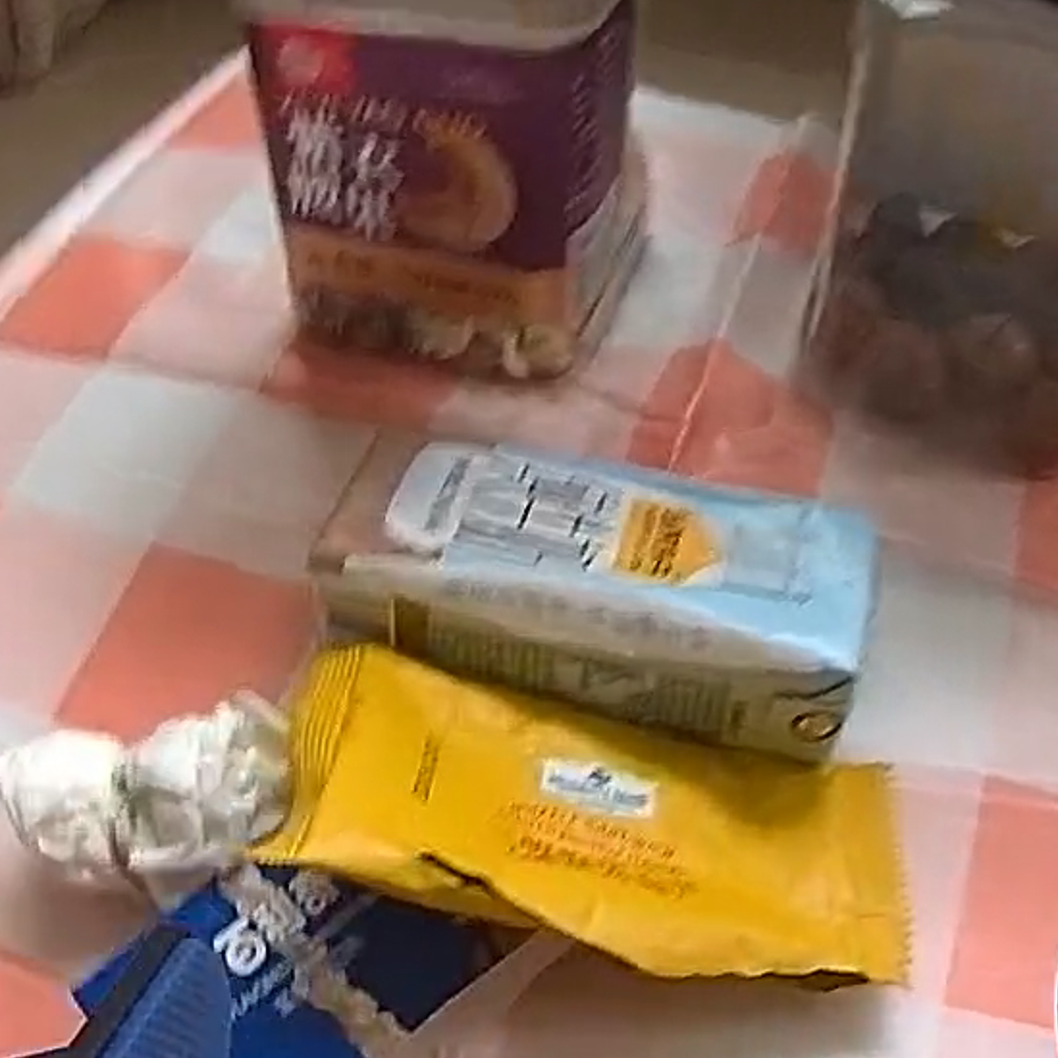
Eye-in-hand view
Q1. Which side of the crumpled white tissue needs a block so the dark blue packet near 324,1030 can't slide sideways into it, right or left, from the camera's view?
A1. right

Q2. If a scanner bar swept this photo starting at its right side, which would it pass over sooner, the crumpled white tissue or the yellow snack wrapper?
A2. the yellow snack wrapper

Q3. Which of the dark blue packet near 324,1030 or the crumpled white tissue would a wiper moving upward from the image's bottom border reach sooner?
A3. the dark blue packet

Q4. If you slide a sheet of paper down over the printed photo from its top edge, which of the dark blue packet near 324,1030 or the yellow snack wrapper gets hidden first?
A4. the yellow snack wrapper

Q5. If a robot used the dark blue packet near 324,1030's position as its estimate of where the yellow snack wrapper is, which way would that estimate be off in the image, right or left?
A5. left

